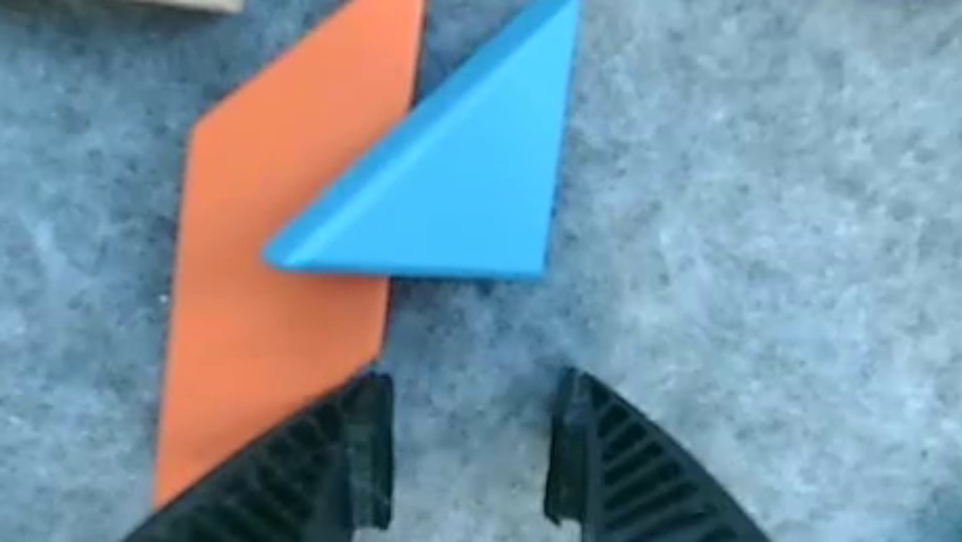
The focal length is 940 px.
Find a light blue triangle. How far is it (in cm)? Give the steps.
Location: (458, 175)
Edge pixels: (408, 114), (545, 262)
Size in pixels = sqrt((545 - 408)**2 + (262 - 114)**2) = 202 px
Physical size ~ 2.4 cm
Distance from the camera = focal length * physical size / size in pixels = 940 * 2.4 / 202 = 11.2 cm
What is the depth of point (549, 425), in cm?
12.3
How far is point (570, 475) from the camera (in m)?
0.108
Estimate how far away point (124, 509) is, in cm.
12.2
